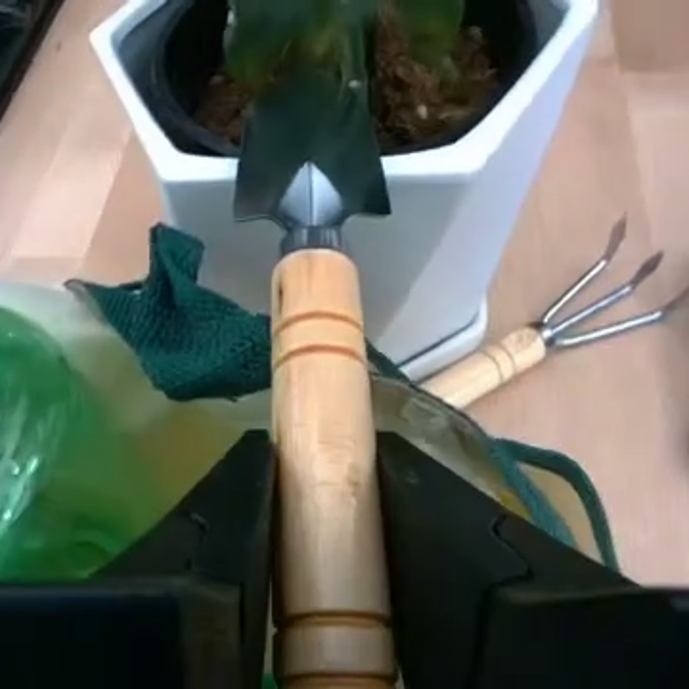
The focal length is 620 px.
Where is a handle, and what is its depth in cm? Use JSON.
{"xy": [335, 638], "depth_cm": 7.9}
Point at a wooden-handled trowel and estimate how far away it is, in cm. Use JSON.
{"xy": [309, 180], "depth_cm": 11.9}
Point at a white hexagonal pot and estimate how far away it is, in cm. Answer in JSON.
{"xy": [429, 249], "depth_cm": 17.4}
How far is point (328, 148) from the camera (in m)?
0.12
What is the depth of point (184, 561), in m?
0.06
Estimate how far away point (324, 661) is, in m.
0.08
